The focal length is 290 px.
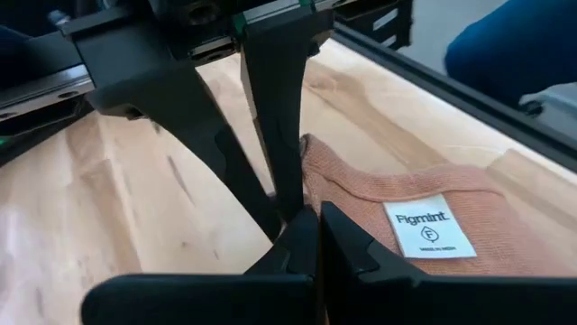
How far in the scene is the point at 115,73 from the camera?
0.079 meters

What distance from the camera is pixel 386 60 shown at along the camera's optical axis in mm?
243

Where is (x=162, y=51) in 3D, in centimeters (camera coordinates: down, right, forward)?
(-3.2, -3.6, 8.1)

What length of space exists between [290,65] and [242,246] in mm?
123

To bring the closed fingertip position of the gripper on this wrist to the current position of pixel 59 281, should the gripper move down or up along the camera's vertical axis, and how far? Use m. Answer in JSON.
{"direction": "down", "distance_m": 0.060}

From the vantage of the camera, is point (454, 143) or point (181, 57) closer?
point (181, 57)

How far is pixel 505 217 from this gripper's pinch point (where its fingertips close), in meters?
0.096

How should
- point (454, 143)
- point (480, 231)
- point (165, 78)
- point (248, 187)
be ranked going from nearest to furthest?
point (165, 78), point (248, 187), point (480, 231), point (454, 143)

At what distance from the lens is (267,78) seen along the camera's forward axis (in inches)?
3.54

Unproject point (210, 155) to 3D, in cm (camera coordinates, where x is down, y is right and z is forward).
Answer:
(-0.3, -2.7, 9.7)

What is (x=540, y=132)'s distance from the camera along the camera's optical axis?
0.174 metres

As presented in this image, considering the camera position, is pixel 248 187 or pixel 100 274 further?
pixel 100 274

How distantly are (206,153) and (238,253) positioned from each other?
9.8cm

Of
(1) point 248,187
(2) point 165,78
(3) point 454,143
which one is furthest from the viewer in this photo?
(3) point 454,143

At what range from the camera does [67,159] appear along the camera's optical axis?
0.272 metres

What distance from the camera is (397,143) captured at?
0.193 meters

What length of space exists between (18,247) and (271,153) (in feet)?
0.807

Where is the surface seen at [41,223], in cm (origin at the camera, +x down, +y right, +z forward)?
(4.7, -20.0, 23.1)

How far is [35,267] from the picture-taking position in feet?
0.679

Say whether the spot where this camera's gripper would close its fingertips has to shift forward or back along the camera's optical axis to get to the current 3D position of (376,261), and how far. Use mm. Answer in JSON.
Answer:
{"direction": "back", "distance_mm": 47}

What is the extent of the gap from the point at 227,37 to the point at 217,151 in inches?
1.52

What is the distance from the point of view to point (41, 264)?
208 mm

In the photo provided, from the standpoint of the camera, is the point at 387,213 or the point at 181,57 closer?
the point at 181,57

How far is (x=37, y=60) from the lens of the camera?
0.092 meters

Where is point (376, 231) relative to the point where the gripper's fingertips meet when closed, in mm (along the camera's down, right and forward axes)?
(13, 31, 30)

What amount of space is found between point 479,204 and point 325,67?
6.61 inches
